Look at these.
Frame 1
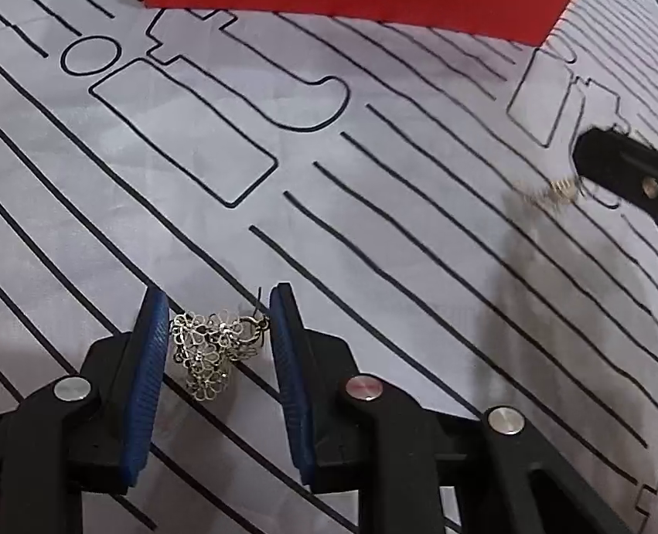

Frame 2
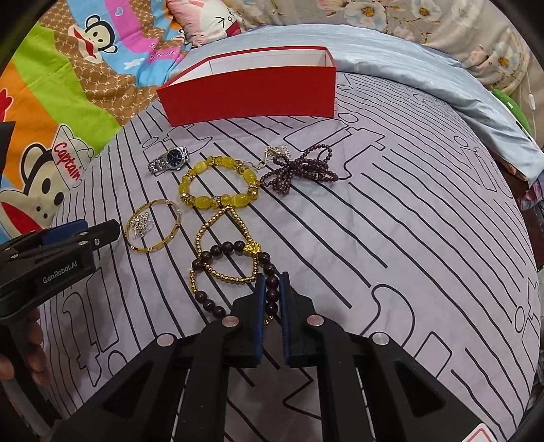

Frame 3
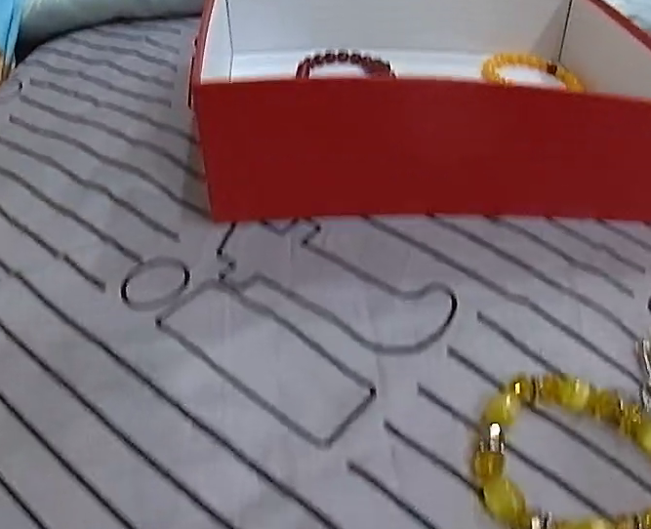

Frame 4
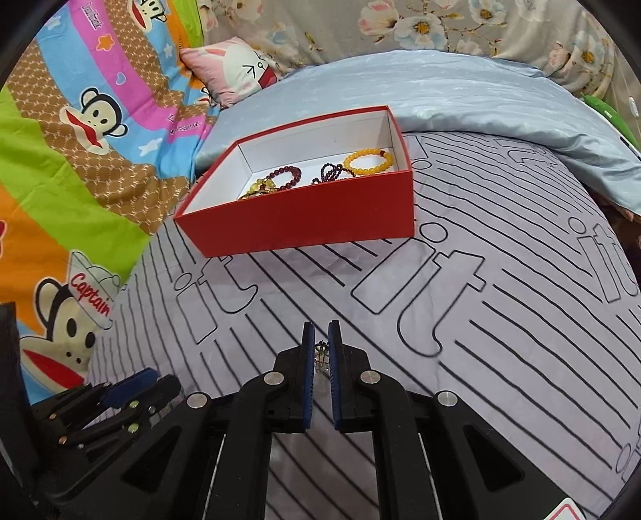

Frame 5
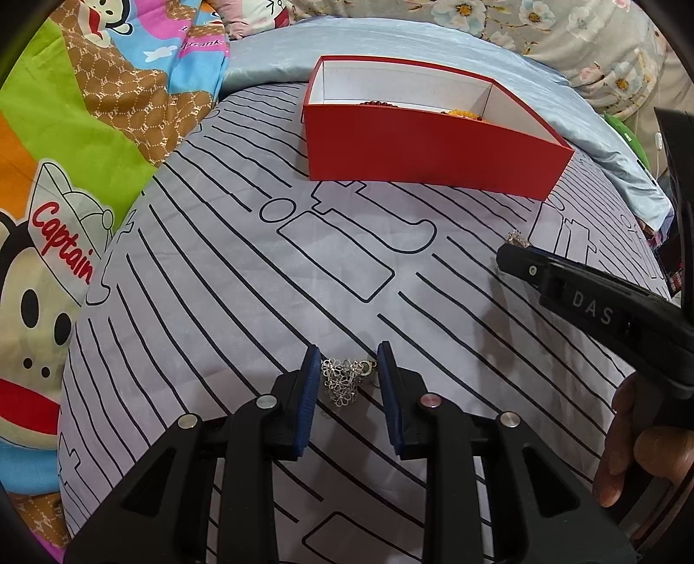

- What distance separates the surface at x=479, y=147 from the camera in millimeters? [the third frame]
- Estimated at 227 millimetres.
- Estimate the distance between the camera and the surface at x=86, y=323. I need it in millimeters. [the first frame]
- Around 133 millimetres.
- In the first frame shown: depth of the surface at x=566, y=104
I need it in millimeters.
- I'd say 232 millimetres.
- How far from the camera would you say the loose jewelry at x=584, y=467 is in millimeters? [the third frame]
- Estimated at 170 millimetres.
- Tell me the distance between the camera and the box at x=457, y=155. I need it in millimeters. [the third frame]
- Approximately 230 millimetres.
